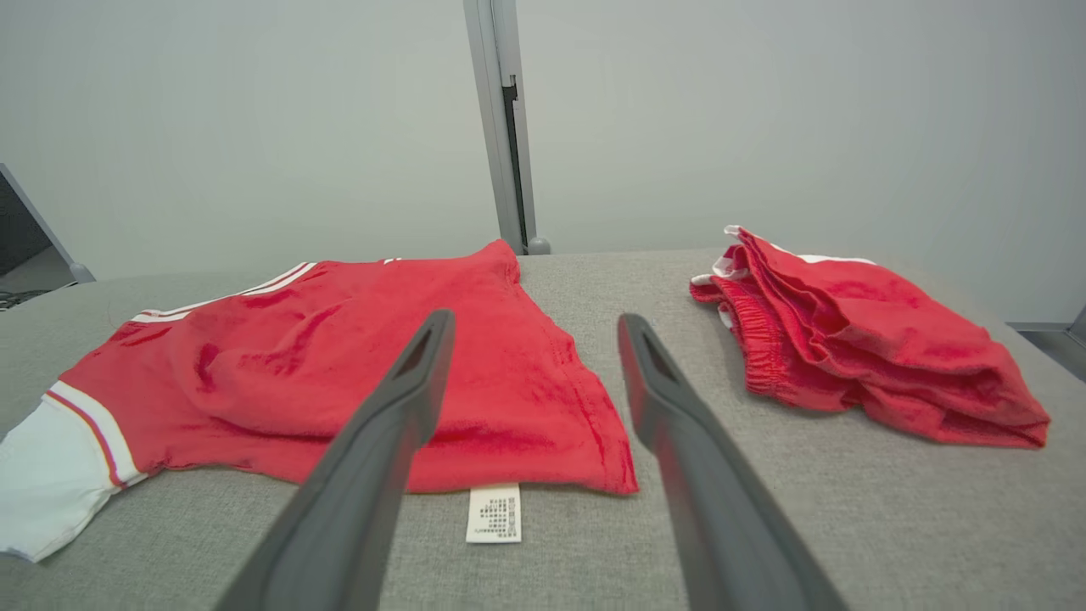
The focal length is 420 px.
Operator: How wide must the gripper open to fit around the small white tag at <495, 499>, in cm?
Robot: 2.5 centimetres
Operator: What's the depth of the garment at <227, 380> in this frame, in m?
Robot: 0.238 metres
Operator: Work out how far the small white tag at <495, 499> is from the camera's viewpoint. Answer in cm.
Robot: 20.2 centimetres
